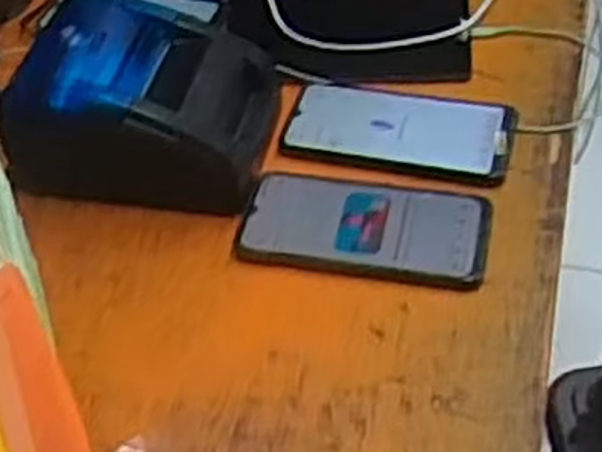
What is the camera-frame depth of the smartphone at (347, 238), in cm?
73.3
